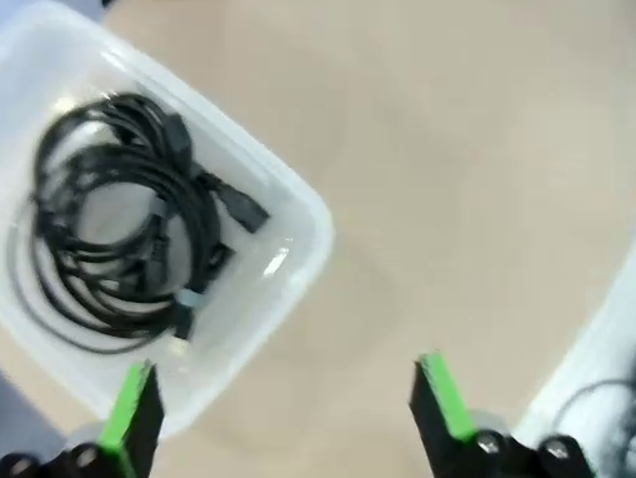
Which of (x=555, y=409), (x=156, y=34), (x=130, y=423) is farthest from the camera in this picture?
(x=555, y=409)

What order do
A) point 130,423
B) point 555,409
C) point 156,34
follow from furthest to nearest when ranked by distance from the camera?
point 555,409, point 156,34, point 130,423

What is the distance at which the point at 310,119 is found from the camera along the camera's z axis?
412 millimetres

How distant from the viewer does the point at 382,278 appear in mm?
406

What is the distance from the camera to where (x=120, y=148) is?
330 mm

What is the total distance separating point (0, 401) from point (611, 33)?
5.919 ft

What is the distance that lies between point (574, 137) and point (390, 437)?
364 millimetres

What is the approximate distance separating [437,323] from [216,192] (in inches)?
9.06

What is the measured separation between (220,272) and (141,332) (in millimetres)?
86

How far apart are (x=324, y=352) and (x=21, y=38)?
1.256ft

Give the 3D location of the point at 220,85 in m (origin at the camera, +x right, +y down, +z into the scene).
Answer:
(-0.091, -0.147, 0.409)

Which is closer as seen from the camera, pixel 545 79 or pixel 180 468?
pixel 180 468

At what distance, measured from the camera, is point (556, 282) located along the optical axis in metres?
0.419

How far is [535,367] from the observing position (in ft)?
1.349

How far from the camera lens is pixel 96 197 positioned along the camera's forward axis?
1.264 feet

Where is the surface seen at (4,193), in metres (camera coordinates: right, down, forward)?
(-0.309, -0.048, 0.373)

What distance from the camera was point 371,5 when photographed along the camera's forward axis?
0.425 m

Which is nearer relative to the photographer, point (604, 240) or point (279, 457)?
point (279, 457)

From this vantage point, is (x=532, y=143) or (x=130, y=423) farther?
(x=532, y=143)

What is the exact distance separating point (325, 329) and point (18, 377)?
31.4 cm

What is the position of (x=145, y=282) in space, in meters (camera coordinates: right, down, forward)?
(-0.139, 0.034, 0.347)

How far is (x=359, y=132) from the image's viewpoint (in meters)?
0.414

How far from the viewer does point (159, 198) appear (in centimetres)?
32.9
